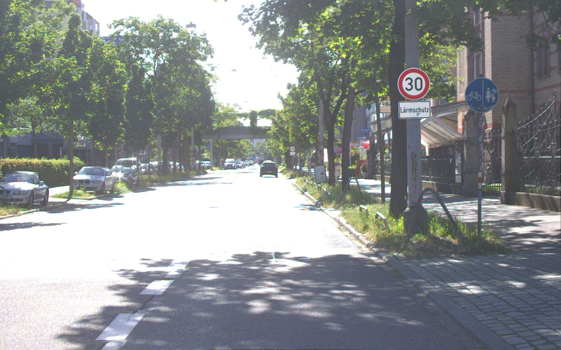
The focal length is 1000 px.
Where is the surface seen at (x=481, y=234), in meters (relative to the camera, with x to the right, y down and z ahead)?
(3.77, 1.16, 18.59)

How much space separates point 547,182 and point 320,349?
21479mm

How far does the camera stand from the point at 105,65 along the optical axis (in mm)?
47553

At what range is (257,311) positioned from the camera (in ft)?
34.0

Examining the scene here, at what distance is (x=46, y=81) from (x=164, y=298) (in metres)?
23.2

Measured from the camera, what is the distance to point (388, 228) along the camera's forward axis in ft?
60.0

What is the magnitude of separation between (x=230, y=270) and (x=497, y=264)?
3.74 m

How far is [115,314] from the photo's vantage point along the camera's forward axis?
33.2ft

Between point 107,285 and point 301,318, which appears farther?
point 107,285

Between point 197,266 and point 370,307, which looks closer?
point 370,307

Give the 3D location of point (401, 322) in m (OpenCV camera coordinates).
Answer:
(1.17, 1.45, 9.61)

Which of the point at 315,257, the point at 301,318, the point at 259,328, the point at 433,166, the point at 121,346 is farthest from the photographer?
the point at 433,166

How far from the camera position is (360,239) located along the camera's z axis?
20.6m

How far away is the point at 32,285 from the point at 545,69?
38.3 metres

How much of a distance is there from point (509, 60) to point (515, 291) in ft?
125

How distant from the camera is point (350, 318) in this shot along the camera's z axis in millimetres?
9809

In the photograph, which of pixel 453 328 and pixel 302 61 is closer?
pixel 453 328

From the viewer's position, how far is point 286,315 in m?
10.1

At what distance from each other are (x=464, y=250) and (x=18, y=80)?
22589mm

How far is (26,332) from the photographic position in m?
9.07

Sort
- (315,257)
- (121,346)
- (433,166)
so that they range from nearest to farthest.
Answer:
(121,346) < (315,257) < (433,166)

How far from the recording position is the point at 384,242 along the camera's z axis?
18.0 meters

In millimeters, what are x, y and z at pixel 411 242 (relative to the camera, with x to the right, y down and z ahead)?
(2274, 1218, 17180)
